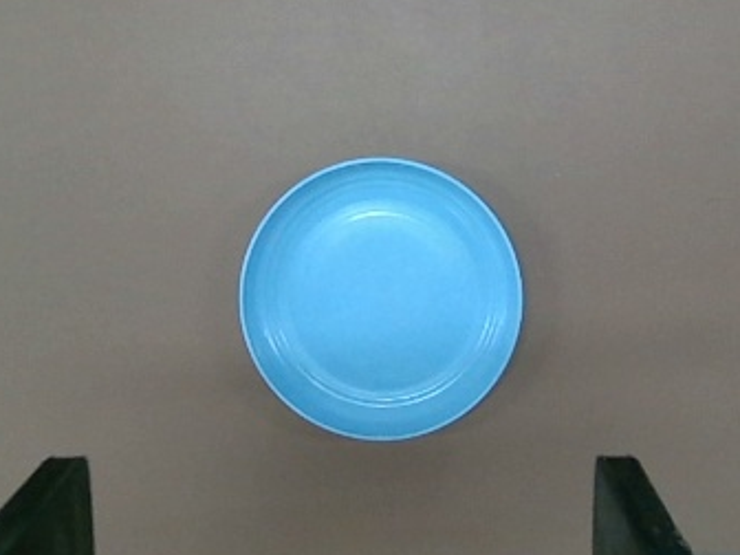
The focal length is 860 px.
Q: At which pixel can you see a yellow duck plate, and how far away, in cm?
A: I'd need a view that shows the yellow duck plate, and this one doesn't.
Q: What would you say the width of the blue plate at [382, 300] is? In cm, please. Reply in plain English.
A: Edge to edge, the blue plate at [382, 300] spans 19.8 centimetres.
